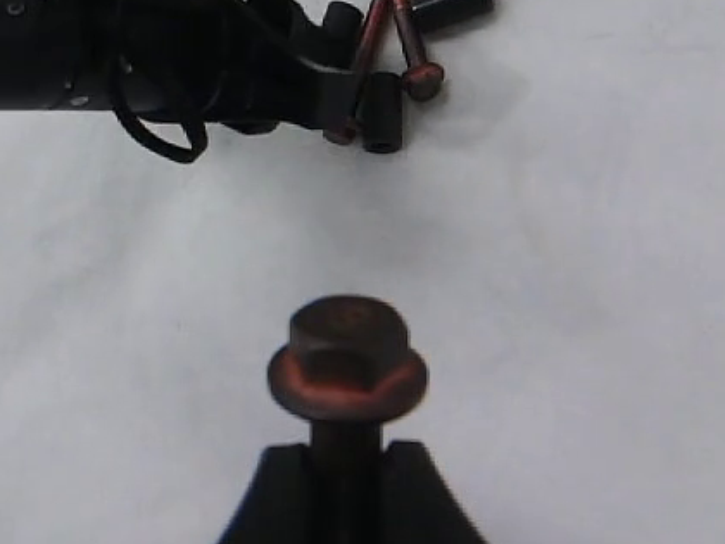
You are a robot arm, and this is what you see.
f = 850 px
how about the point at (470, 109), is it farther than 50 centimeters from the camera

Nope

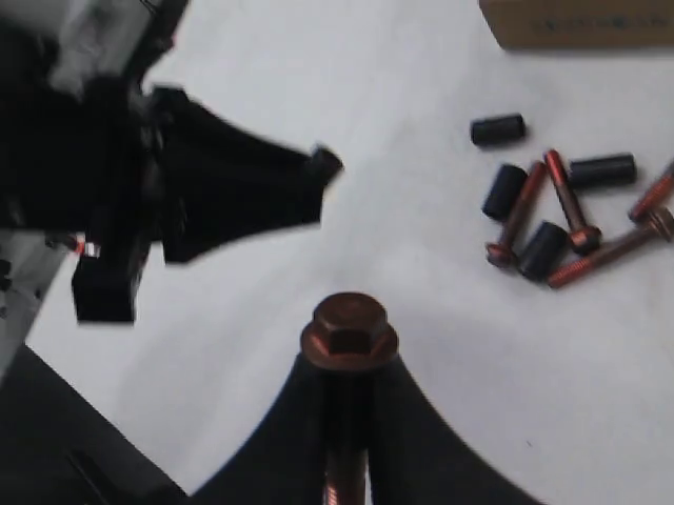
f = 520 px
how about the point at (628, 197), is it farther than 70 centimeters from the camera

Nope

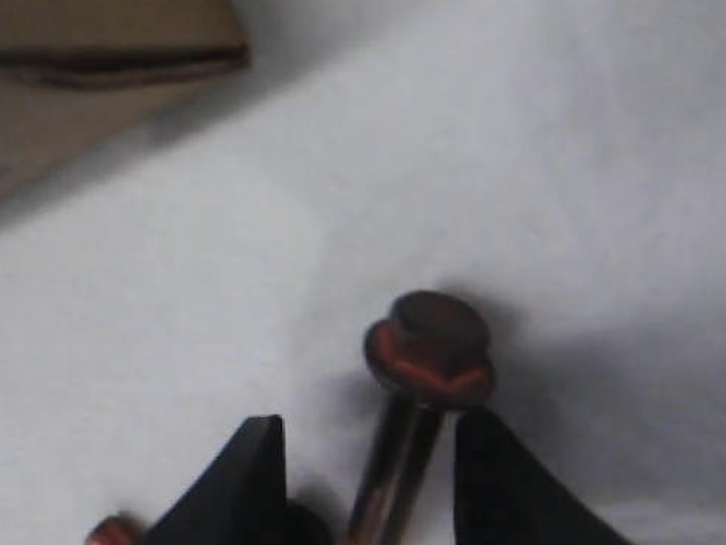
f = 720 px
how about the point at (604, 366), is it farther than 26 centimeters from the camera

Nope

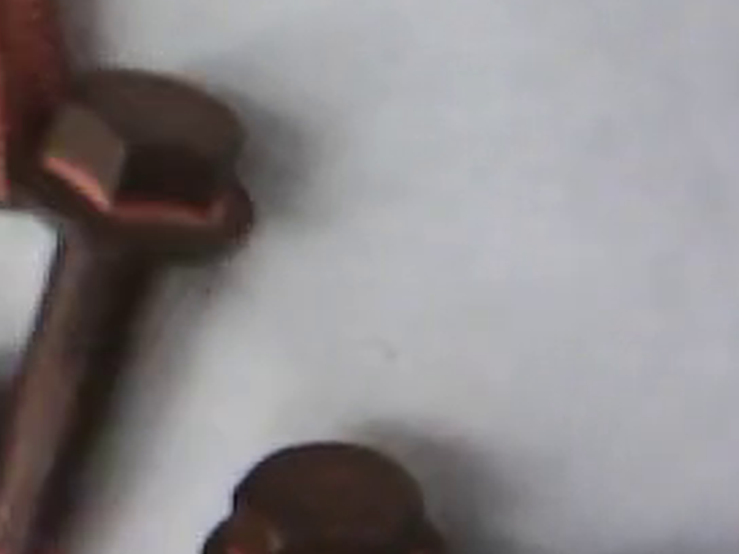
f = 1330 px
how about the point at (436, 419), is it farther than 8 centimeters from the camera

Yep

